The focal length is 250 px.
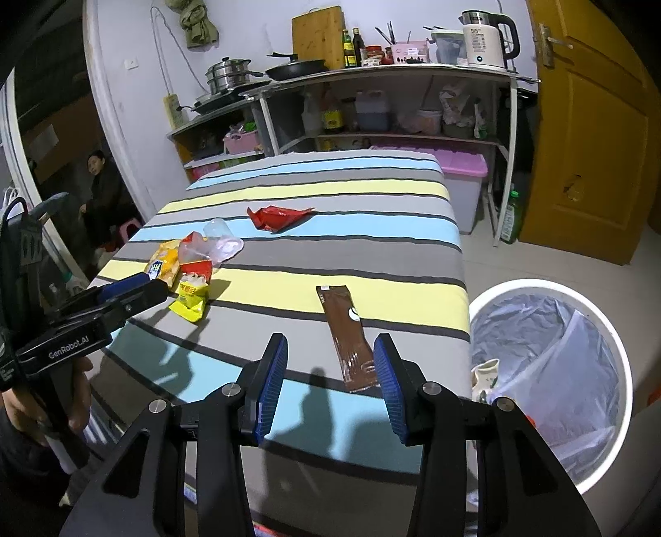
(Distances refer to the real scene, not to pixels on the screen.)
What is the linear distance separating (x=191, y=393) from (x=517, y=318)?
351 mm

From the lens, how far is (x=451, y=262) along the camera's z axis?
214 mm

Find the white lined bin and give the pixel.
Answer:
[612,347]

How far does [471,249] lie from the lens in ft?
3.11

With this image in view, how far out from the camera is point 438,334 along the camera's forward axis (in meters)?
0.17

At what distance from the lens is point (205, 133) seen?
4.021ft

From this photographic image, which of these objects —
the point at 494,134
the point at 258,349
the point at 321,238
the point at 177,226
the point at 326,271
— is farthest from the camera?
the point at 494,134

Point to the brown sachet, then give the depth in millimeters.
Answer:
(346, 337), 175 millimeters

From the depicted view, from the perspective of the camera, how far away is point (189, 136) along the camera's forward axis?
1228mm

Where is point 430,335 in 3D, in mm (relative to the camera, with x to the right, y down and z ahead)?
(72, 41, 166)

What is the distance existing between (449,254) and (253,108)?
108.7 cm

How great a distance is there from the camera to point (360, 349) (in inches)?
6.58

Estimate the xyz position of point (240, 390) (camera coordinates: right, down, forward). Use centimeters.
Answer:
(-2.9, 3.7, 7.4)

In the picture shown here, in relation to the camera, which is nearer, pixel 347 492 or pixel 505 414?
pixel 505 414

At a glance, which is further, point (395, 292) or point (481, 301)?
point (481, 301)

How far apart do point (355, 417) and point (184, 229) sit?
38.7 cm

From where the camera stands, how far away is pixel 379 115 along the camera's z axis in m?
1.01

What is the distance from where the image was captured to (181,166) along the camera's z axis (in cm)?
129.5

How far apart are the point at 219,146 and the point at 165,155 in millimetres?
361
